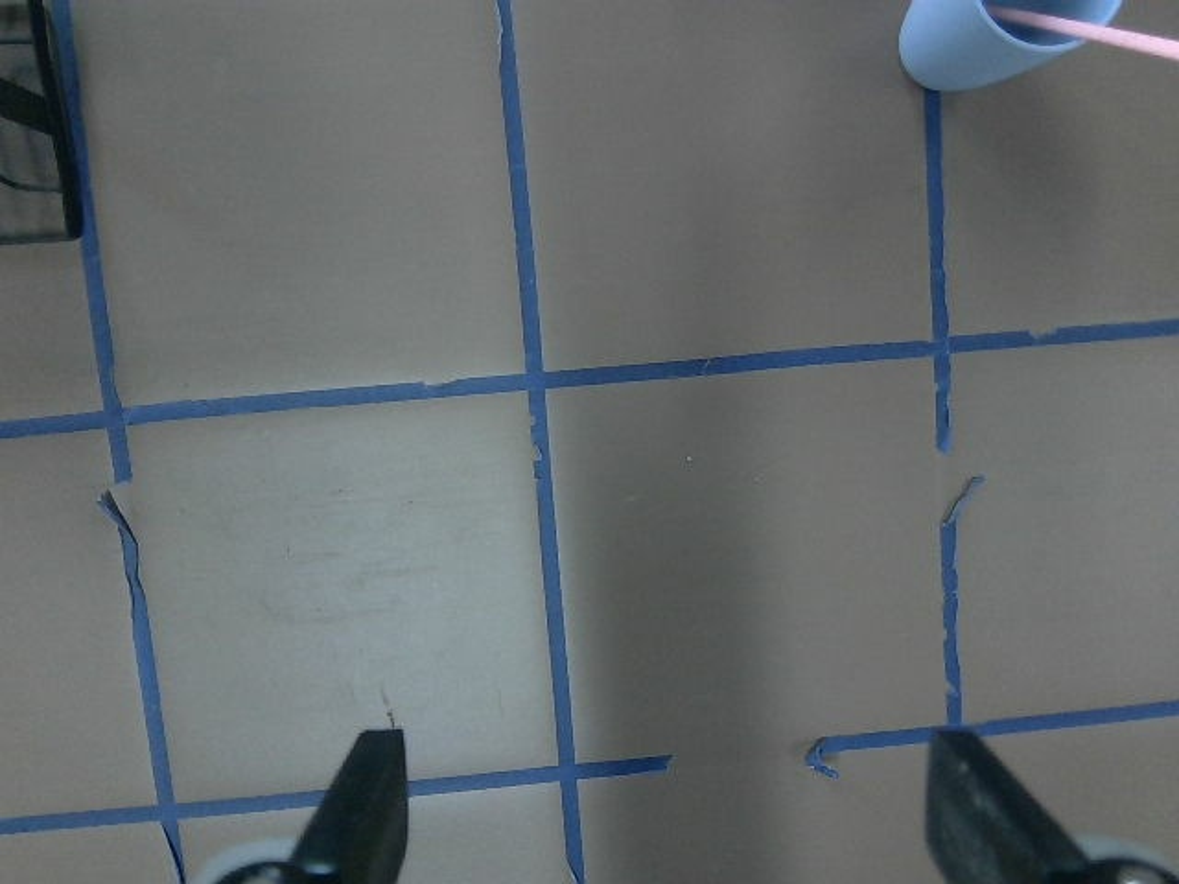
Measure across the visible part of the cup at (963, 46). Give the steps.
Real span ≈ 9.8 cm
Edges: (898, 46), (1082, 46)
Apparent span = 1082 − 898 = 184 px
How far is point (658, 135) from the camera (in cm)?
48.7
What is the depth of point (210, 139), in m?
0.47
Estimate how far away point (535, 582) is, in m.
0.51
